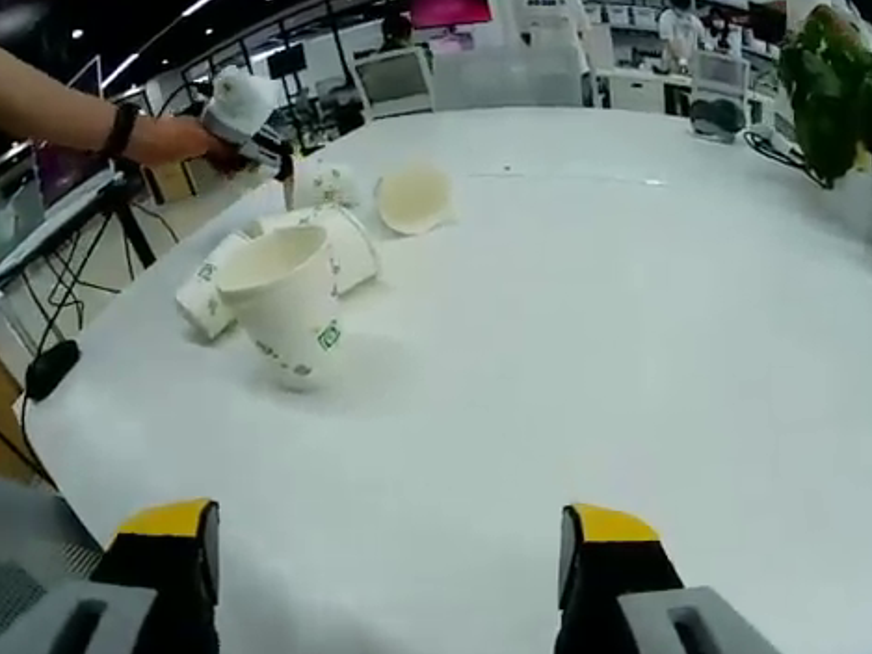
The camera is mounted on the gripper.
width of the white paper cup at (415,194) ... 7.6 centimeters.
